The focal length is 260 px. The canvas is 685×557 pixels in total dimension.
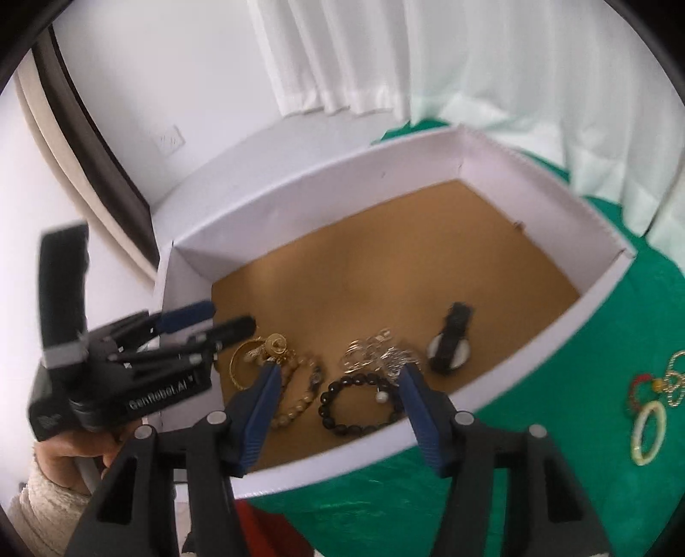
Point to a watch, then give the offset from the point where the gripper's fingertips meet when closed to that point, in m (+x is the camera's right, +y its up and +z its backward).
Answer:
[451,342], offset (0.083, 0.002, -0.055)

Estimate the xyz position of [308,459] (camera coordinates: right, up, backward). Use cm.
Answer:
(-1.8, -9.1, -12.6)

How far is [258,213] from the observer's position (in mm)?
315

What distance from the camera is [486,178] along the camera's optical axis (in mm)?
321

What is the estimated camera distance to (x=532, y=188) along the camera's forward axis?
0.808ft

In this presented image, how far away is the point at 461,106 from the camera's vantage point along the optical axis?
44.3 cm

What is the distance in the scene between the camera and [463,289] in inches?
10.58

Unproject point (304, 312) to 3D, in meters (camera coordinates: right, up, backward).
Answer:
(-0.041, -0.018, -0.301)

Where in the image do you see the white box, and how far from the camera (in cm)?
(299, 193), 31.7 cm

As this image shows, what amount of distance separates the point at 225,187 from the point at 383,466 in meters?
0.69

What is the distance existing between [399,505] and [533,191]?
37.4 cm

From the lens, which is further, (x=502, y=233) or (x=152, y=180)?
(x=152, y=180)

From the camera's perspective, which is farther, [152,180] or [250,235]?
[152,180]

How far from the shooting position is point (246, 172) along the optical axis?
0.62 m

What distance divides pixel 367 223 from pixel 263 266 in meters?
0.16

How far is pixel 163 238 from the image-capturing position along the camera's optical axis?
1.835 feet

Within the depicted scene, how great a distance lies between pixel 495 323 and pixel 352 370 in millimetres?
155

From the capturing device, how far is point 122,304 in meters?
0.91

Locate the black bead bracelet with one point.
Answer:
(346, 405)

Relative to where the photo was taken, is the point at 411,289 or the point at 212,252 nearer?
the point at 411,289
